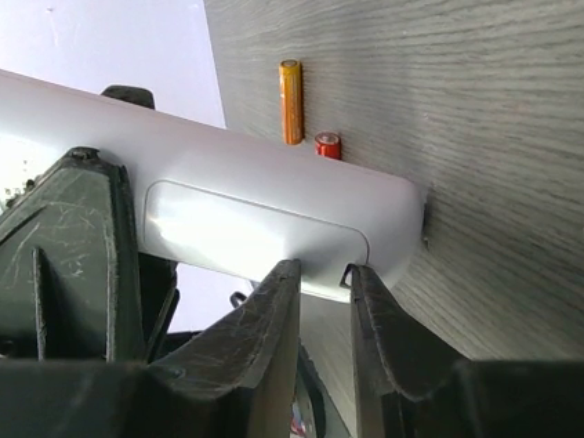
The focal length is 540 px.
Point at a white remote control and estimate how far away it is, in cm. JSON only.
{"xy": [235, 203], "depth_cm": 14.0}
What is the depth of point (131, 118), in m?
0.14
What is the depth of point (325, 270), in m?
0.15
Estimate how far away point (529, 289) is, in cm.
11.5
